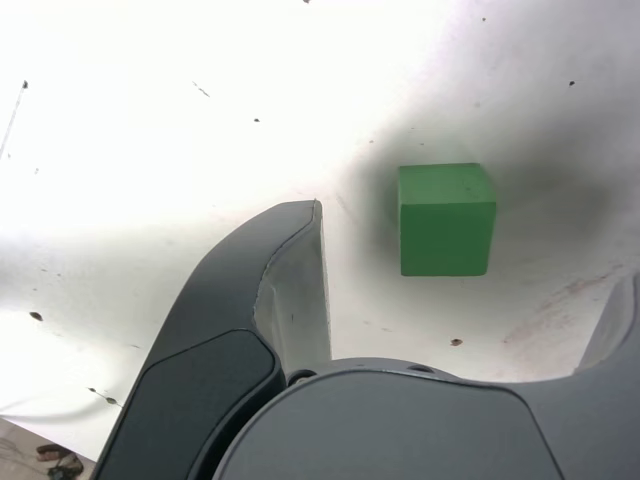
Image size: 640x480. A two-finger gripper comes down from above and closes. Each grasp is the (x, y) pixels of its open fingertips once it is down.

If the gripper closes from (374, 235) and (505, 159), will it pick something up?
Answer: Yes

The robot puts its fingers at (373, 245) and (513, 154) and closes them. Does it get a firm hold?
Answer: Yes

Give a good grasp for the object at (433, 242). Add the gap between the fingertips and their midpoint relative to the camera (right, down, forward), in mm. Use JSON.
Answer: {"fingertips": [[375, 208], [503, 206]], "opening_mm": 63, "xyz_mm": [62, -17, 199]}

